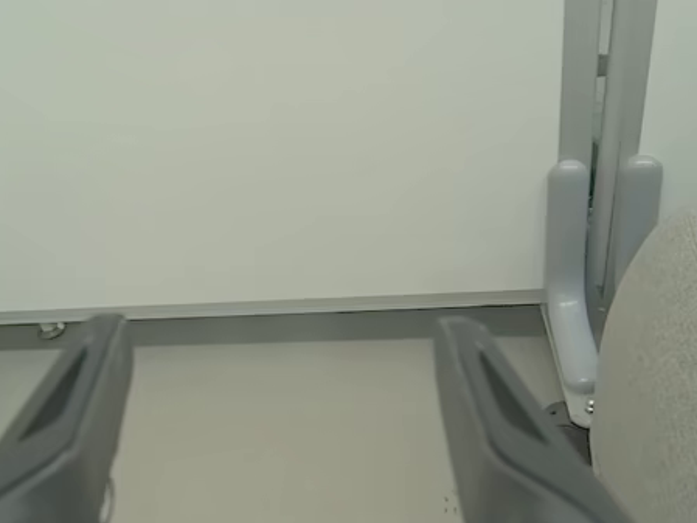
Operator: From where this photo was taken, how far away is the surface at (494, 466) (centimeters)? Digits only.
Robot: 8.2
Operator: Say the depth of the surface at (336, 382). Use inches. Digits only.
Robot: 37.2
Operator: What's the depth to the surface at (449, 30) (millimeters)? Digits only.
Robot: 780
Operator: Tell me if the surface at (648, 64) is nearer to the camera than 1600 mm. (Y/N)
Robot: Y.
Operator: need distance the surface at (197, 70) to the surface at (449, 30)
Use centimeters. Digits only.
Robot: 26.1
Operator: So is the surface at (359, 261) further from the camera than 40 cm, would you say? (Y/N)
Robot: Y.
